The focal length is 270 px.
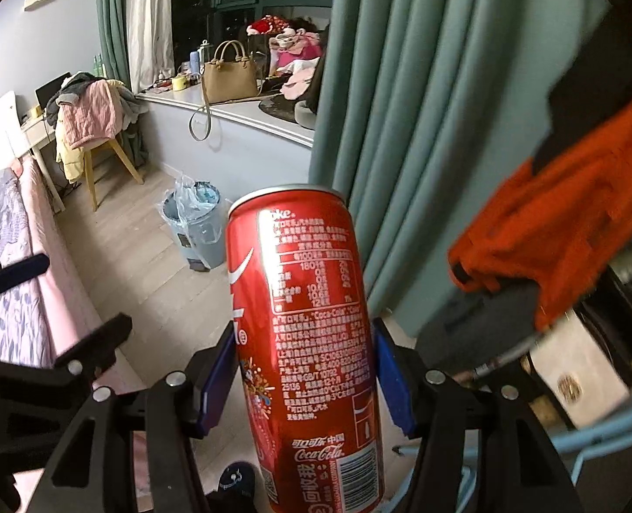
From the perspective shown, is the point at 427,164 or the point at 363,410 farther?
the point at 427,164

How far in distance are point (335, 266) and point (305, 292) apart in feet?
0.047

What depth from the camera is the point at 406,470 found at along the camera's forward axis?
626 mm

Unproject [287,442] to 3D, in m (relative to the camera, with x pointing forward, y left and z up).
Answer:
(0.071, 0.009, -0.061)

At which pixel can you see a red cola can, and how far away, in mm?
[307, 344], 79 mm

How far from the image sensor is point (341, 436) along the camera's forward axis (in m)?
0.072

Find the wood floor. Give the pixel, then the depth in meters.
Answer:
(140, 269), 1.051 meters

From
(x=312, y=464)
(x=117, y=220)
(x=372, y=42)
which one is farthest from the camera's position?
(x=117, y=220)

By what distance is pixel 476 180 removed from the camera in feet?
1.612

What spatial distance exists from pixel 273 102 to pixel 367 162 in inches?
22.45

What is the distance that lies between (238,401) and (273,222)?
86.0 cm

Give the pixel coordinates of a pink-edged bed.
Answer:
(46, 295)

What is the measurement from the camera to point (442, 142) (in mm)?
433

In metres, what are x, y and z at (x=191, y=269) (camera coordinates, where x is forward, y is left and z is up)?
(1.090, 0.557, -0.055)

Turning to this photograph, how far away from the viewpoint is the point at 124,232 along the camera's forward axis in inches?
46.12

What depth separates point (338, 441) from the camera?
0.072 meters

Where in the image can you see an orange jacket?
(568,218)

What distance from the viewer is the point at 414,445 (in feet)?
2.071

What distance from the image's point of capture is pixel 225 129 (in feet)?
3.246

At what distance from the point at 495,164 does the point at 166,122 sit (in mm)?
1528

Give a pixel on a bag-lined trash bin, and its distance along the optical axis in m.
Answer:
[195,225], 0.880 m

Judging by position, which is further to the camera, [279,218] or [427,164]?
[427,164]
